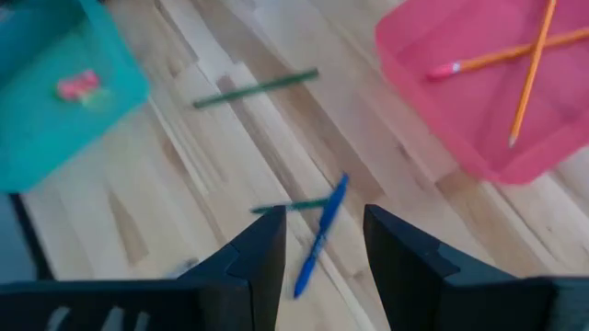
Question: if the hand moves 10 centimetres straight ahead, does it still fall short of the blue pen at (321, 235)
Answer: yes

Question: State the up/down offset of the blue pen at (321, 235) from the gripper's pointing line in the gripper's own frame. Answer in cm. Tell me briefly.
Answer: Looks like 12.5 centimetres down.

